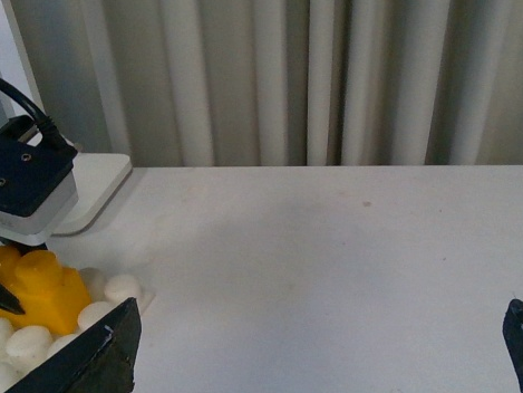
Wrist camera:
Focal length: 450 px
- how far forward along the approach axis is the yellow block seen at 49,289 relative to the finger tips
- ~14.0 cm.
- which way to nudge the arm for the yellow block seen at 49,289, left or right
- Left.
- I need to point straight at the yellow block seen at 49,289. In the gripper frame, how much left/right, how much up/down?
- Left 15.2 cm, down 11.3 cm.
